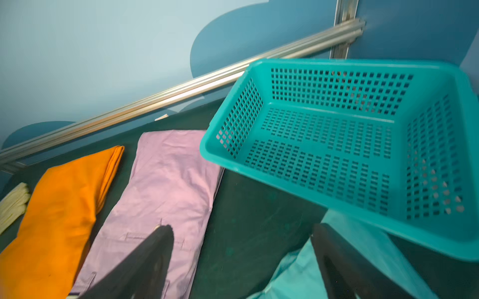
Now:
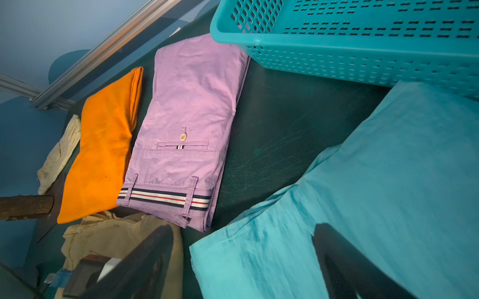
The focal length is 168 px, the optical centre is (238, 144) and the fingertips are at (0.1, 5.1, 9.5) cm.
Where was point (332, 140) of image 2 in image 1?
[292, 243]
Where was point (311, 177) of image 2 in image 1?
[276, 286]
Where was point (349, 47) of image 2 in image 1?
[297, 192]
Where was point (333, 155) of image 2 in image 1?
[292, 264]
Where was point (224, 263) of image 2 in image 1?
out of view
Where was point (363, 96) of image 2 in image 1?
[311, 208]
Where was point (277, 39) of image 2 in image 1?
[250, 172]
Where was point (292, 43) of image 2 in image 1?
[260, 177]
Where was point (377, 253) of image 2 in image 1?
out of view
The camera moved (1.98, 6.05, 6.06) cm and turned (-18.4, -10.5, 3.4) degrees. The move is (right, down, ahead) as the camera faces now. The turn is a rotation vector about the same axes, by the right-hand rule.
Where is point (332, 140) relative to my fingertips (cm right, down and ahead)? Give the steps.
Same point in image 1: (292, 243)
Lens distortion: small, but non-square pixels can throw off triangulation
Depth ≈ 22.5 cm
Right of the camera = (x − centre x) × depth ÷ focal length = (332 − 238) × 22.5 ÷ 168 = 12.6 cm
Down from the camera = (y − centre y) × depth ÷ focal length = (140 − 144) × 22.5 ÷ 168 = -0.5 cm
Offset = (right, down, depth) − fingertips = (12.6, -0.5, 22.5) − (0.1, 5.1, 9.5) = (12.5, -5.6, 13.0) cm
Between the fingers? no
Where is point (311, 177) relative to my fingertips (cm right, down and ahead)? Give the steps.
Same point in image 1: (276, 286)
Lens distortion: small, but non-square pixels can throw off triangulation
Depth ≈ 20.7 cm
Right of the camera ≈ 9.1 cm
Down from the camera ≈ 3.7 cm
Offset = (right, down, depth) − fingertips = (9.1, 3.7, 20.7) − (0.1, 5.1, 9.5) = (9.0, -1.4, 11.2) cm
Between the fingers? no
